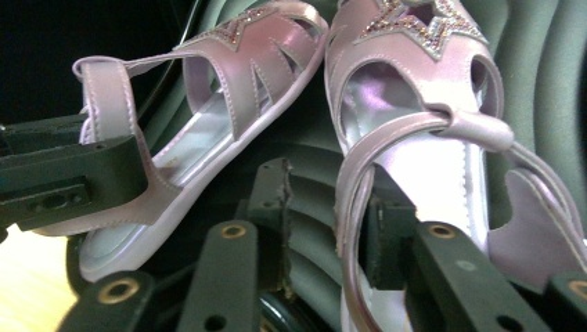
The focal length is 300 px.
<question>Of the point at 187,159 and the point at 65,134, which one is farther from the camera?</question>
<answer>The point at 187,159.</answer>
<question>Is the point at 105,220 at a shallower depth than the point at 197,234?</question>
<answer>Yes.</answer>
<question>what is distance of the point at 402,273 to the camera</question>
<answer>About 76 mm.</answer>
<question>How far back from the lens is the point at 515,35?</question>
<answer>About 153 mm.</answer>
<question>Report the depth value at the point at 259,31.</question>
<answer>About 163 mm.</answer>
